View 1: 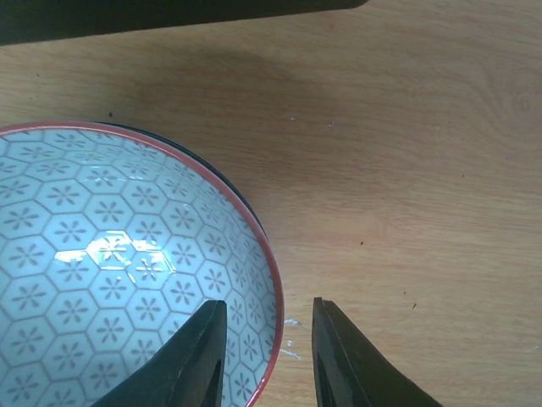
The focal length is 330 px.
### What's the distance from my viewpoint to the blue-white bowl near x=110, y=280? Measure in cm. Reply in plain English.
14 cm or so.

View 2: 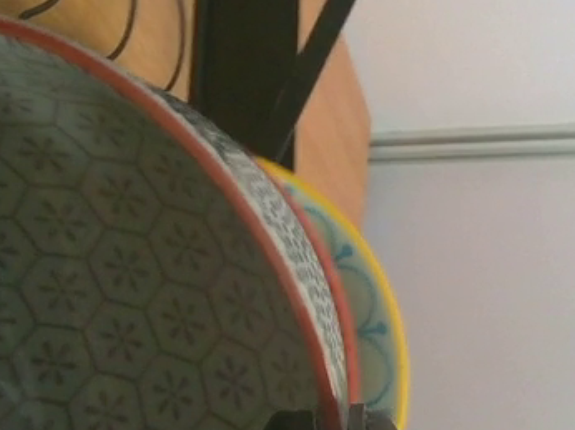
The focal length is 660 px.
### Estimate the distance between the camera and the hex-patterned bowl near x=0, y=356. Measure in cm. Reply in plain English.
14 cm.

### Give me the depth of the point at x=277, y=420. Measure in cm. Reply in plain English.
8 cm from the camera.

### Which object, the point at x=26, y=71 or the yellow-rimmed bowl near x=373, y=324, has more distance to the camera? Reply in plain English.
The yellow-rimmed bowl near x=373, y=324, by depth.

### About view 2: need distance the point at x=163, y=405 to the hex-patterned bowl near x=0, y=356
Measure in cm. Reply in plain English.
My estimate is 4 cm.

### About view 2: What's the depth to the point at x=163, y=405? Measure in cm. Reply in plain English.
Somewhere near 13 cm.

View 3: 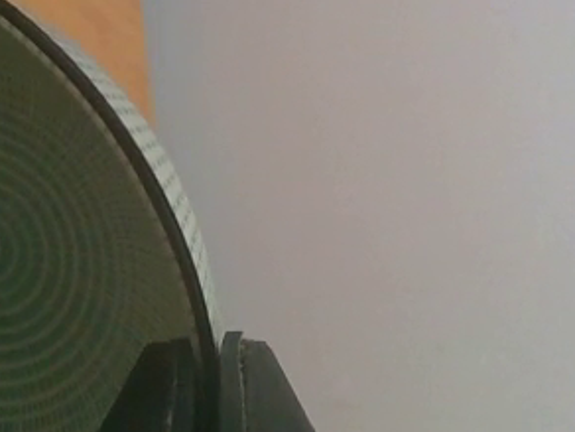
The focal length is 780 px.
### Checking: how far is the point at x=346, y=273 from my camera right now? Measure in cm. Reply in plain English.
About 54 cm.

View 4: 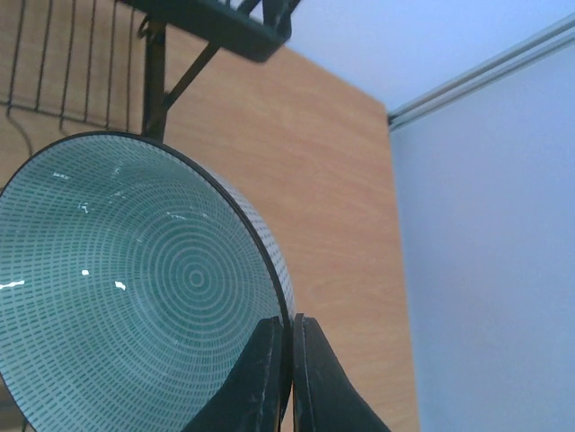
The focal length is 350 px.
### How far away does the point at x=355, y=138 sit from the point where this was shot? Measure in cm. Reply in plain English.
About 59 cm.

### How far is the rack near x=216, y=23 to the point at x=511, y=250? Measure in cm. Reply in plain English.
Roughly 54 cm in a straight line.

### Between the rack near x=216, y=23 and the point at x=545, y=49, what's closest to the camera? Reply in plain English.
It looks like the rack near x=216, y=23 is nearer.

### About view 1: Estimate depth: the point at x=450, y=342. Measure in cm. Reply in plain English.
20 cm, roughly.

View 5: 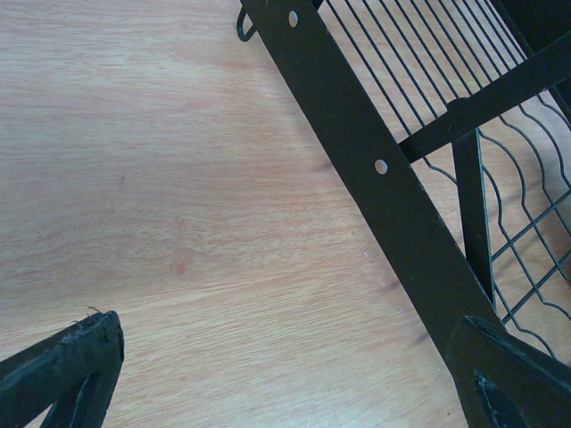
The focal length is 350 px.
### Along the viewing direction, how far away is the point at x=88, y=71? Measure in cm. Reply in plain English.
Roughly 20 cm from the viewpoint.

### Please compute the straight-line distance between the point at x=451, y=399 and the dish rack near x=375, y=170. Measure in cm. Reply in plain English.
Close to 16 cm.

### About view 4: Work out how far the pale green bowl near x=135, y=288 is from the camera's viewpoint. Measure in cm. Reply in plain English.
14 cm or so.

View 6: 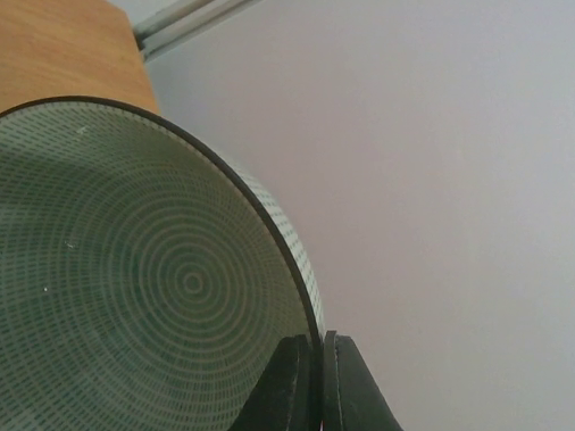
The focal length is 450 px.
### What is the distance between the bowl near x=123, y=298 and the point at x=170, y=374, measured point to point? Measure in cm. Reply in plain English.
Straight line: 3 cm.

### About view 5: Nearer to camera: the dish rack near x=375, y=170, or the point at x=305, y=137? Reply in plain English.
Pretty sure it's the dish rack near x=375, y=170.

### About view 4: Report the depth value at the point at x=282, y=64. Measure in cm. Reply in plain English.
About 52 cm from the camera.

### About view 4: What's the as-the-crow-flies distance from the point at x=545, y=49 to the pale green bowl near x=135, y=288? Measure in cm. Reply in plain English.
Looks like 64 cm.

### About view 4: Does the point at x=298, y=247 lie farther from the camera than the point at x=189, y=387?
yes

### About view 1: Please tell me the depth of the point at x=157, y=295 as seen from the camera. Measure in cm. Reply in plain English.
15 cm.

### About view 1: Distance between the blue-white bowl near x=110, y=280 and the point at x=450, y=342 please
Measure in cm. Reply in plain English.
That's roughly 20 cm.

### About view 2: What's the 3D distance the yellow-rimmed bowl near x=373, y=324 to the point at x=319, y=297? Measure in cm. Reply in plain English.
7 cm

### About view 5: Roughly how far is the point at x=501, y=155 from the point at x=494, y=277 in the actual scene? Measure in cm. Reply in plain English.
Roughly 11 cm in a straight line.

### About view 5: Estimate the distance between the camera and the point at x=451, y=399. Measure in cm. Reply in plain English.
Maybe 22 cm.

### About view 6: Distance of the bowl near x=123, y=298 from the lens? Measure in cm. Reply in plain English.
It's 15 cm away.

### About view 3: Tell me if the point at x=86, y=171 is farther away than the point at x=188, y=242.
yes

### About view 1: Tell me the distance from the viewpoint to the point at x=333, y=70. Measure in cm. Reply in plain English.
Estimated at 16 cm.

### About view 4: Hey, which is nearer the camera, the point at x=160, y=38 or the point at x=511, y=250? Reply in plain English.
The point at x=160, y=38 is closer to the camera.

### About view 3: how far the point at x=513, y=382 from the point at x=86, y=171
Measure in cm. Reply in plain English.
That's roughly 44 cm.

